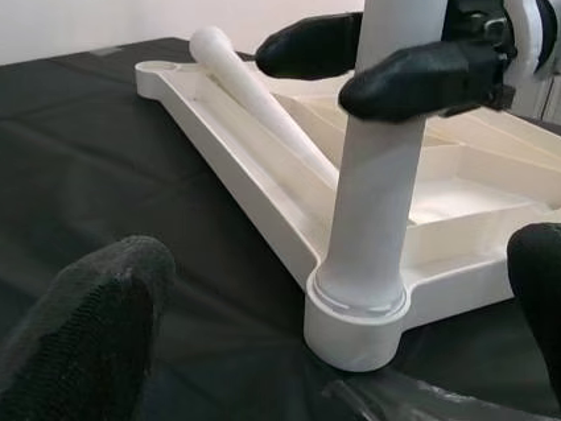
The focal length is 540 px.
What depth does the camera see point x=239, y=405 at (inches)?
about 9.7 in
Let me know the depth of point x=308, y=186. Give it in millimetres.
about 405 mm
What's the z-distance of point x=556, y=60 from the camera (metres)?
about 0.285 m
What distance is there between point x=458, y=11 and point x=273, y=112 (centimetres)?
about 29.2 cm
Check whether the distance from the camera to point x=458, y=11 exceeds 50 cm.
no
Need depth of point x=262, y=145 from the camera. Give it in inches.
about 18.8 in
